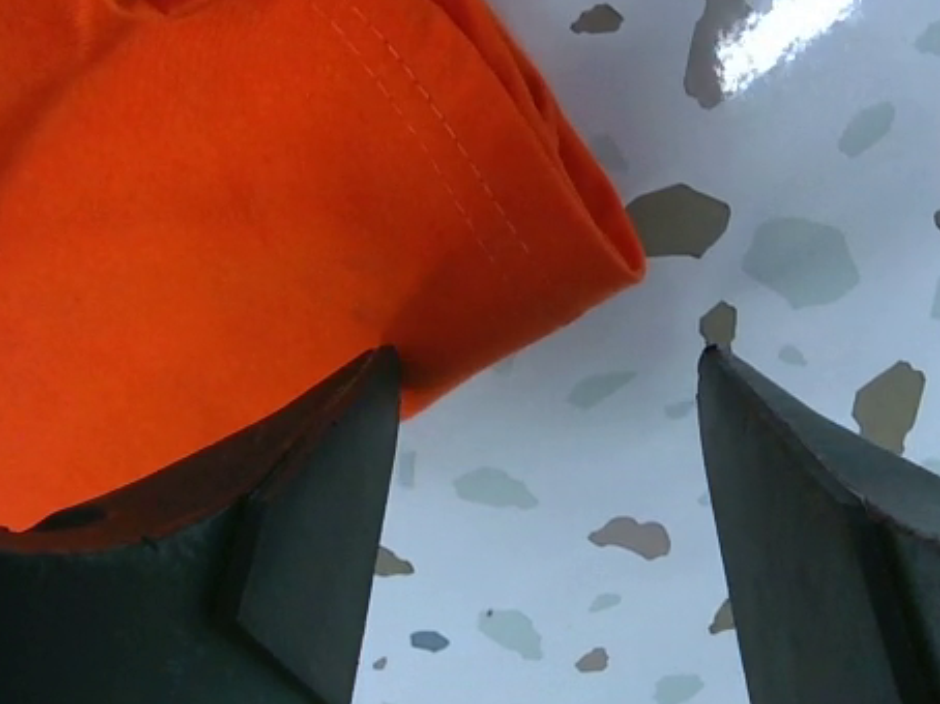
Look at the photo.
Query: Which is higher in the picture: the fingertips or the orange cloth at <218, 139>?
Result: the orange cloth at <218, 139>
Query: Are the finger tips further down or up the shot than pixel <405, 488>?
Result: up
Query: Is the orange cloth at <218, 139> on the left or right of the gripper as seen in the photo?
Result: left
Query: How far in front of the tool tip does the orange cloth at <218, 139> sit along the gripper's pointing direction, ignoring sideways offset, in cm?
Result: 2.9 centimeters
